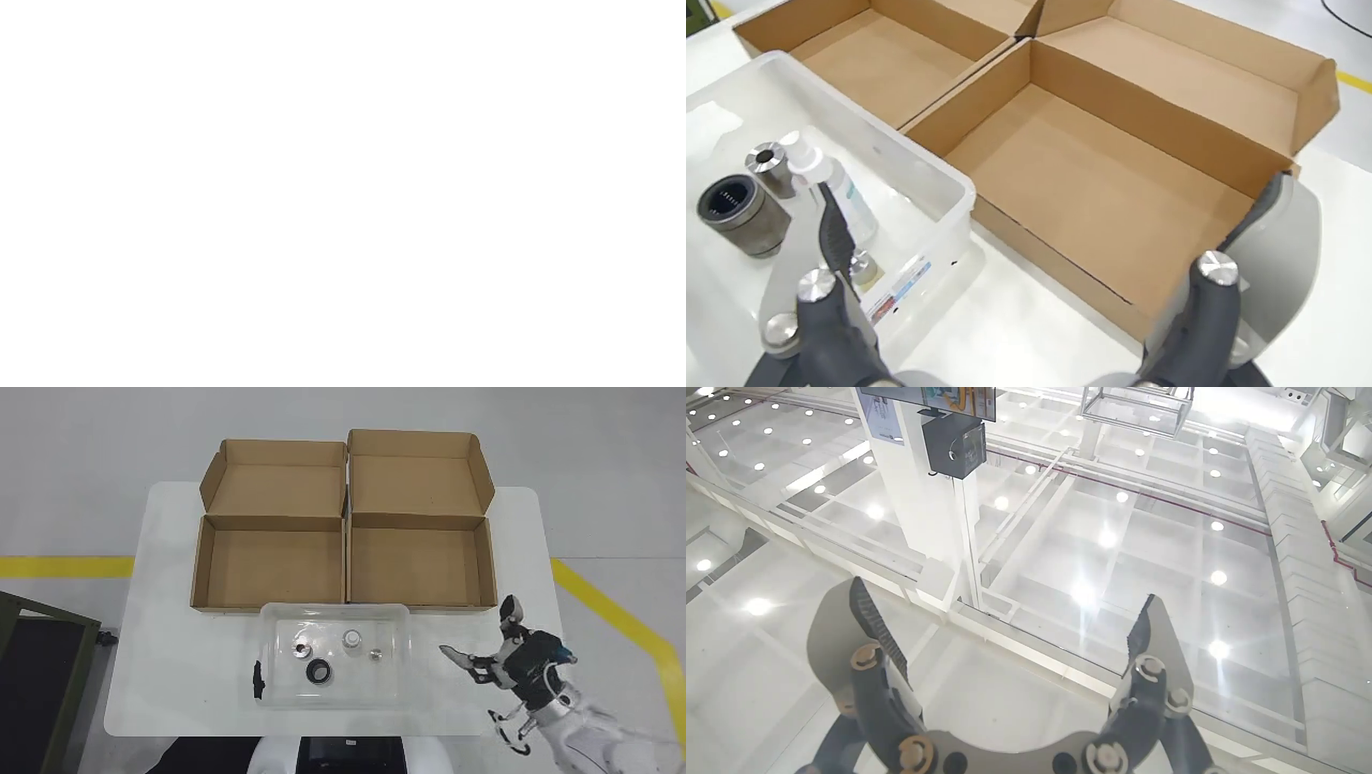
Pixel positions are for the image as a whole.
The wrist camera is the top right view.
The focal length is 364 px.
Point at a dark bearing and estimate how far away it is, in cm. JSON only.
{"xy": [744, 216], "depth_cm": 29.9}
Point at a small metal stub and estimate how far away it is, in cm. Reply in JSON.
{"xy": [866, 265], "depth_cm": 30.7}
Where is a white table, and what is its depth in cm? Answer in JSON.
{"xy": [1356, 244], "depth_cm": 35.5}
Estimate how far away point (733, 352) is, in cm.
29.0
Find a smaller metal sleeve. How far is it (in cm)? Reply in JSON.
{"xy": [768, 164], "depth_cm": 34.9}
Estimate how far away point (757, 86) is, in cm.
38.1
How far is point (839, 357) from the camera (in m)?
0.069
